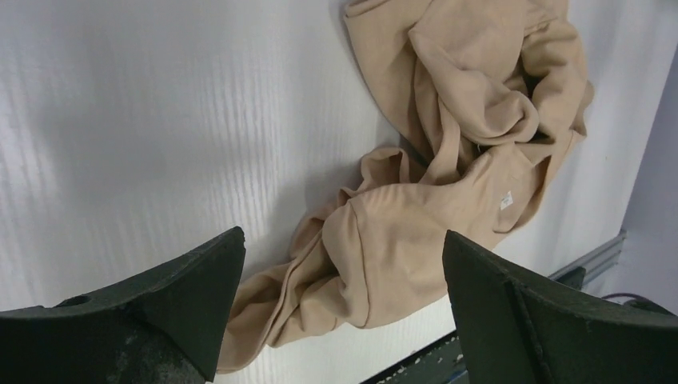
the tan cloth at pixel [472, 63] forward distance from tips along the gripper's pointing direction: 15cm
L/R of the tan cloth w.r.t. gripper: right
